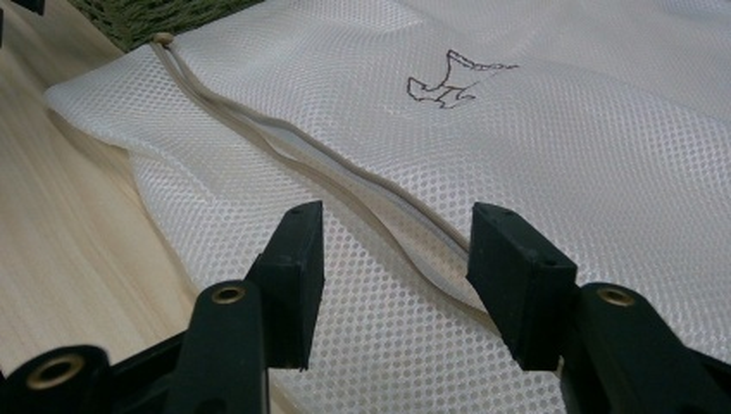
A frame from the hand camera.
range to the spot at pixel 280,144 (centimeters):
20.0
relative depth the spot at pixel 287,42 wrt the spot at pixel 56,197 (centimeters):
6.9
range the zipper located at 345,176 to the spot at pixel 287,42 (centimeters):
14.2
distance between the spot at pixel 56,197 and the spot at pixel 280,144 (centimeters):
12.0
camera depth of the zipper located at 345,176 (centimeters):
17.6
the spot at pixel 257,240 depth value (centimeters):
16.9
